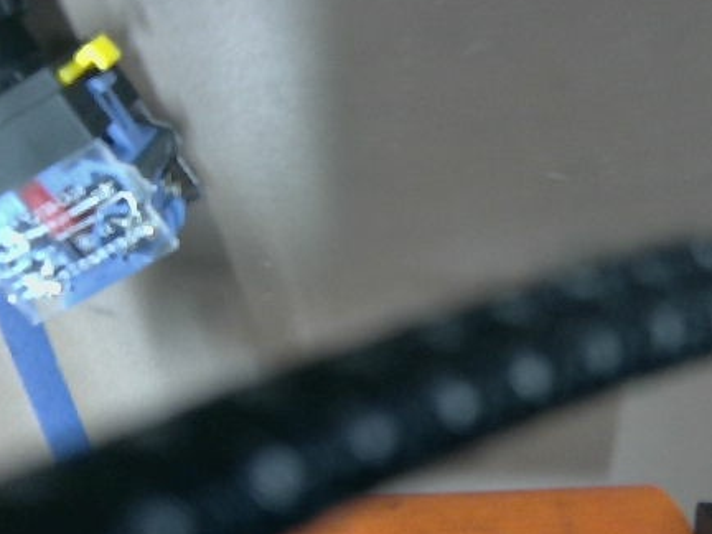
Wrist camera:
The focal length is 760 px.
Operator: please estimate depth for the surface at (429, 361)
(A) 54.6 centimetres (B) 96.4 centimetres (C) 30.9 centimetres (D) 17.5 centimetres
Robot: D
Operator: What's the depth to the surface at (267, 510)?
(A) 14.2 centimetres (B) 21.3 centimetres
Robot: A
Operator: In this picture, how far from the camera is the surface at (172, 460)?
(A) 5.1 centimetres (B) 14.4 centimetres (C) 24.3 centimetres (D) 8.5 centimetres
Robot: B
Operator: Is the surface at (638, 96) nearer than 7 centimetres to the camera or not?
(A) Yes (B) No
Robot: B
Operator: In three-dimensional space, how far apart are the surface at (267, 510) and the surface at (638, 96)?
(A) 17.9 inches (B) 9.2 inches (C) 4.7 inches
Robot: C
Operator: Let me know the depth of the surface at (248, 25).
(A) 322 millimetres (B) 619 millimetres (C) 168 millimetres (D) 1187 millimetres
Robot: C
